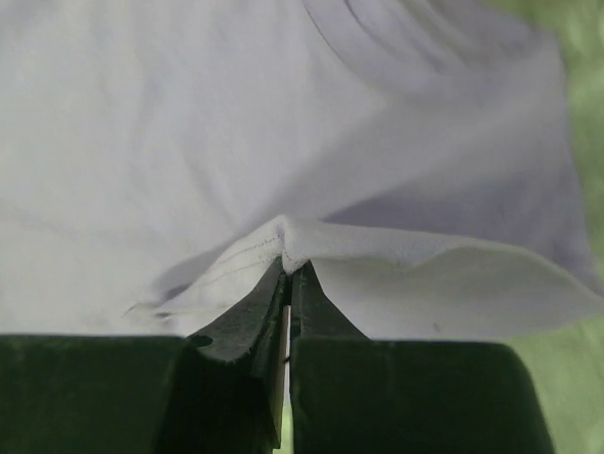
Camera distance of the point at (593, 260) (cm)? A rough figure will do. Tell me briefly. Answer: About 21 centimeters.
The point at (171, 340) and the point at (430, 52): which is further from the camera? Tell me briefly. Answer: The point at (430, 52) is the more distant one.
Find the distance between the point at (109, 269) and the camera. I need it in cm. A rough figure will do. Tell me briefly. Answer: Close to 26 centimeters.
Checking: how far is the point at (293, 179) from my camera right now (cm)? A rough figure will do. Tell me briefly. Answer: Around 23 centimeters.
